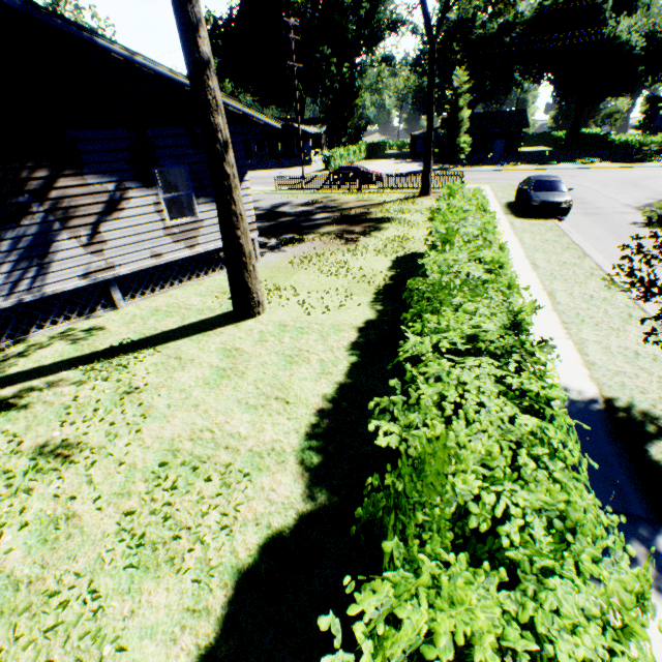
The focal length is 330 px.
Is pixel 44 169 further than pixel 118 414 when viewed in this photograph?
Yes

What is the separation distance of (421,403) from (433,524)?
1.08 m

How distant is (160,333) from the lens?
834 centimetres

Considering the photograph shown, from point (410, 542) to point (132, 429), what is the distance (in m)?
5.34

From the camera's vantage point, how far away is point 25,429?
569 cm

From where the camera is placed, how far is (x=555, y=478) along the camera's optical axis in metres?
2.23

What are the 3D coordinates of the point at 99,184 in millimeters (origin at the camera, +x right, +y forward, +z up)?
(-5909, 8461, 3741)

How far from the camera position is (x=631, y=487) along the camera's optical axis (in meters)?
4.13

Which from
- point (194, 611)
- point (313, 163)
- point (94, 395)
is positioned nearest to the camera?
point (194, 611)

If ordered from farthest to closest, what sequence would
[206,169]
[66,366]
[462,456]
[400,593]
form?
1. [206,169]
2. [66,366]
3. [462,456]
4. [400,593]

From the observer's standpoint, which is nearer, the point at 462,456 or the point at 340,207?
the point at 462,456

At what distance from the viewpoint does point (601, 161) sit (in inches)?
1330

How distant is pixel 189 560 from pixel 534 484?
3714 mm

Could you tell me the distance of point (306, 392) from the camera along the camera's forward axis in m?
6.13

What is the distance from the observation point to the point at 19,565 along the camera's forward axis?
382cm

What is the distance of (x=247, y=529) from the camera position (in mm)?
4035

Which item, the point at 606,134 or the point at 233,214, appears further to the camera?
the point at 606,134

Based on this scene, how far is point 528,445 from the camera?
2.55m

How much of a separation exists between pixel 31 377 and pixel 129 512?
486cm

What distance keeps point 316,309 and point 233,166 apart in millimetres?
3922

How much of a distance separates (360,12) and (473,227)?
66.2 metres

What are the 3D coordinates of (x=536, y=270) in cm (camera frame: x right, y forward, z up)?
(641, 1034, 189)

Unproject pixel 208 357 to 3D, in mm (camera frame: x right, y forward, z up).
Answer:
(-2706, 7309, -582)
